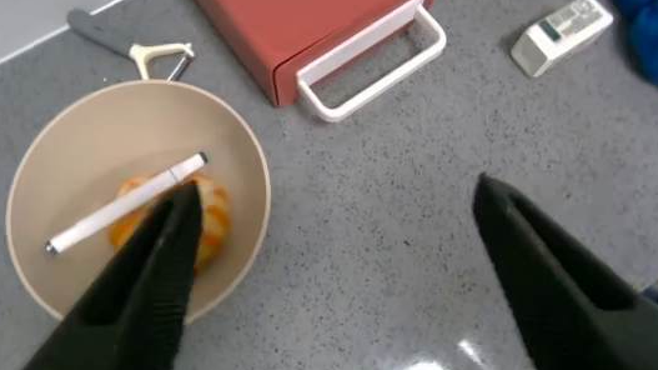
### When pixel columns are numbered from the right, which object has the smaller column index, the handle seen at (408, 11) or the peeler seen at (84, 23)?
the handle

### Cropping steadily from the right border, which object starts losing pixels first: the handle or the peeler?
the handle

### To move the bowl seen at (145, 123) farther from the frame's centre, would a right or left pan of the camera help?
right

